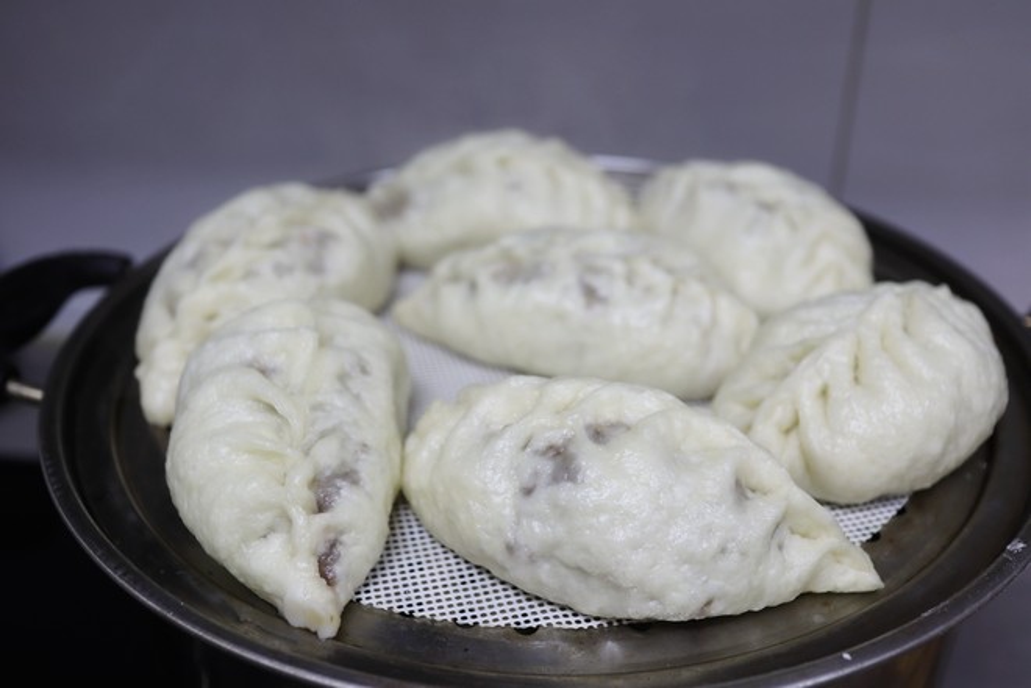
A ruler laid along the pleated steamed dumpling at pixel (622,502) would read about 5 inches.
From the lens, the pleated steamed dumpling at pixel (622,502) is about 17 inches away.
